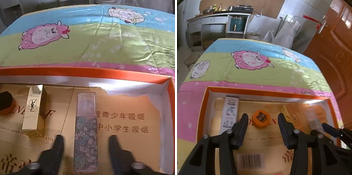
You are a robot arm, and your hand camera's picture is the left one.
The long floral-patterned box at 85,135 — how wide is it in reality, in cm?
around 2.0 cm
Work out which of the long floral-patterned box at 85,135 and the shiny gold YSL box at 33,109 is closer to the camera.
the long floral-patterned box
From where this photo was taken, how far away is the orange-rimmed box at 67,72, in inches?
around 6.2 in
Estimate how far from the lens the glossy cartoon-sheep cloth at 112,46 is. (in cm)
around 21.8 cm
